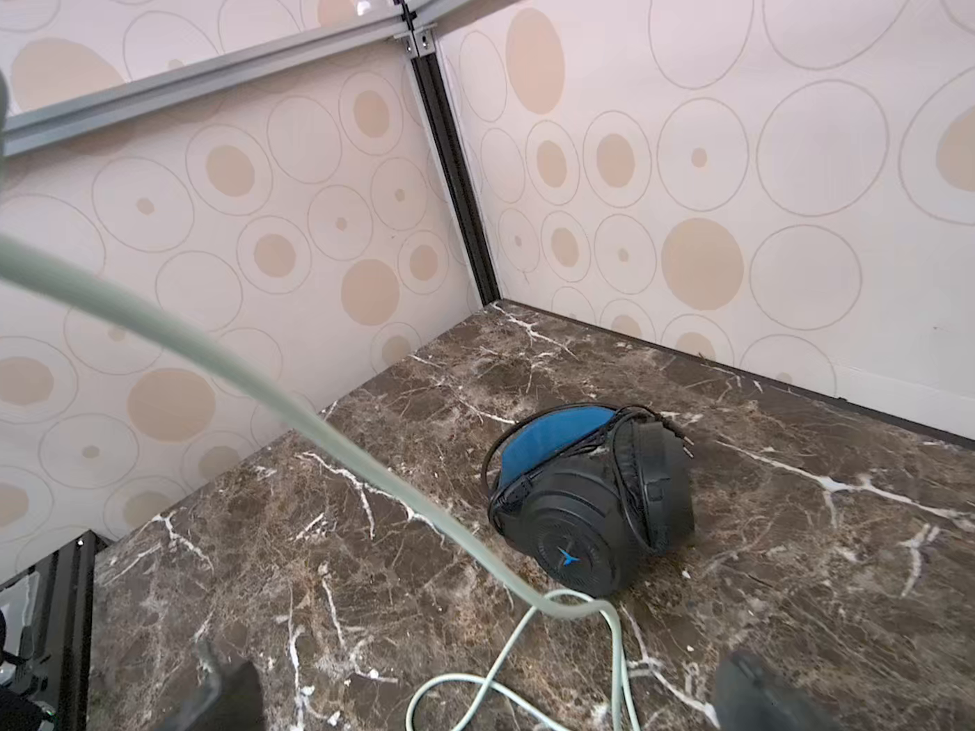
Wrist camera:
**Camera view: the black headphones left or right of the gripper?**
It's right for the black headphones.

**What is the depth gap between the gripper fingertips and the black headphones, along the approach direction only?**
Approx. 21.1 cm.

